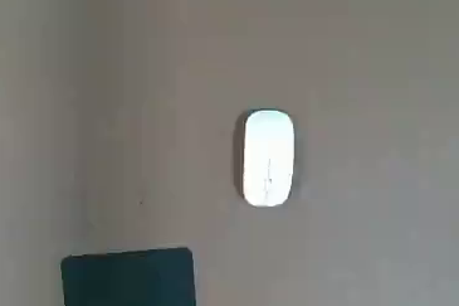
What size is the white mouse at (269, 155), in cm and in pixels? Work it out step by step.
Real size ≈ 11.3 cm
Endpoints: (269, 110), (269, 205)
Apparent size = 205 - 110 = 95 px
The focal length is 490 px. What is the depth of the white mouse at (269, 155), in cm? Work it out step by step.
Distance from the camera = focal length × real size / apparent size = 490 × 11.3 / 95 = 58.3 cm
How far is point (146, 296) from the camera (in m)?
0.61
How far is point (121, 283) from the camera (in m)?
0.61
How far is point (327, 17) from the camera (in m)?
0.57
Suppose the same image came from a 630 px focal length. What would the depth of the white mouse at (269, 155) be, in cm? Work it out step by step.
Distance from the camera = focal length × real size / apparent size = 630 × 11.3 / 95 = 74.9 cm
